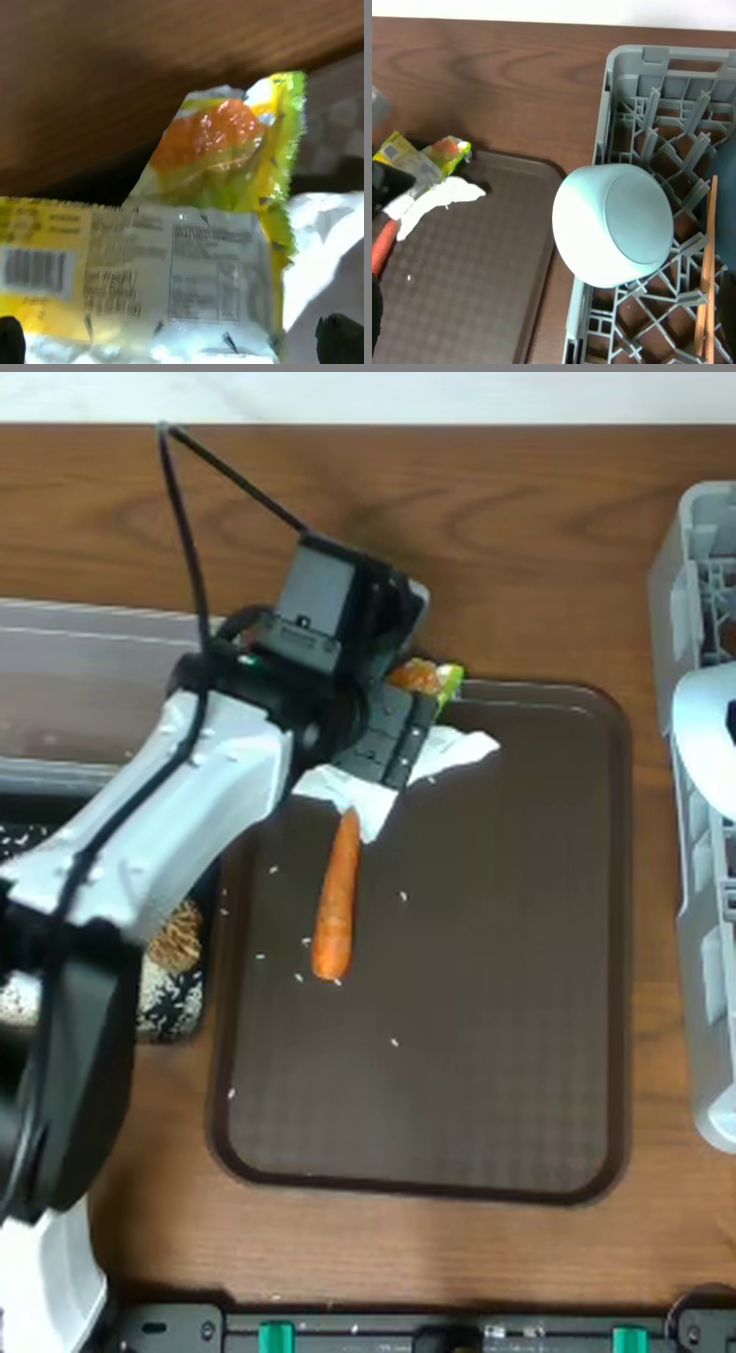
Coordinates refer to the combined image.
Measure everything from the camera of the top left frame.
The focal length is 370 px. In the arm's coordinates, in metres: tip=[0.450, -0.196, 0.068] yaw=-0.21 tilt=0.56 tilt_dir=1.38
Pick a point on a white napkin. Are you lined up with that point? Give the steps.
White napkin: pixel (338, 227)
Where the gripper would land: (171, 309)
Offset right in the image ≈ 0.065 m
Offset up in the image ≈ 0.030 m
Image right, in the arm's axes = (cos(yaw), sin(yaw)) = (cos(-0.21), sin(-0.21)) = (0.978, -0.208)
Image up, in the arm's axes = (-sin(yaw), cos(yaw)) = (0.208, 0.978)
Move = offset right × image right + offset up × image up = 0.065 × (0.978, -0.208) + 0.030 × (0.208, 0.978) = (0.070, 0.016) m
Target = tip + move = (0.450, -0.196) + (0.070, 0.016) = (0.520, -0.180) m
Distance to move = √(0.070² + 0.016²) = 0.072 m
Lined up (within 0.02 m)? 0.072 ≥ 0.02, so no
